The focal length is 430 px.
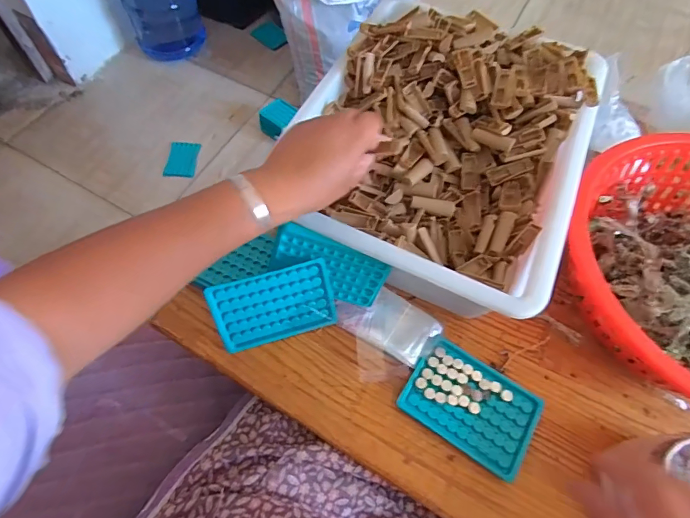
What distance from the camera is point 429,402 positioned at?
18.93 inches

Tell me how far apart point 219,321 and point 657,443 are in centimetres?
44.9

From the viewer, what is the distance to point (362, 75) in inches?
20.90

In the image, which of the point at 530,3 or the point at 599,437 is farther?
the point at 530,3

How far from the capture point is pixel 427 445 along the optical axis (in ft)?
1.545

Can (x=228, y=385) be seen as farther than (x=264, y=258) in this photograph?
Yes

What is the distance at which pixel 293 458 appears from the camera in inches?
18.56

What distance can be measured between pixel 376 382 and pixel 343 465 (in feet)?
0.304

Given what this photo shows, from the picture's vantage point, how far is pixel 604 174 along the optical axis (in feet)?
1.690

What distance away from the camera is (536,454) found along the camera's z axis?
1.538ft

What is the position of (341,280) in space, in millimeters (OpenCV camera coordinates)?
(-6, 23, 489)

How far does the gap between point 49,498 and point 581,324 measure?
64.4 cm

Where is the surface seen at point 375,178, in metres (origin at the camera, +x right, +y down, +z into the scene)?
(0.037, -0.101, 0.533)

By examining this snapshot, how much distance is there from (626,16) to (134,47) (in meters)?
1.828

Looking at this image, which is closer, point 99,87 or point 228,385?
point 228,385

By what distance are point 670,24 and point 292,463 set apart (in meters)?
2.020

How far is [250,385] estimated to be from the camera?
48.9 centimetres

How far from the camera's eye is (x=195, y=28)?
1.367 m

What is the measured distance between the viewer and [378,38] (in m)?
0.568

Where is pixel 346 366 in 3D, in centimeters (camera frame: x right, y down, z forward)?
(0.0, 12.3, 50.3)

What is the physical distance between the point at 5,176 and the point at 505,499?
1343 millimetres

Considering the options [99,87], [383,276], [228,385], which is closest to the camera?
[383,276]

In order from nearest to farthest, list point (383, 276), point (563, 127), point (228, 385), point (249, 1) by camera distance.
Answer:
point (383, 276) → point (563, 127) → point (228, 385) → point (249, 1)
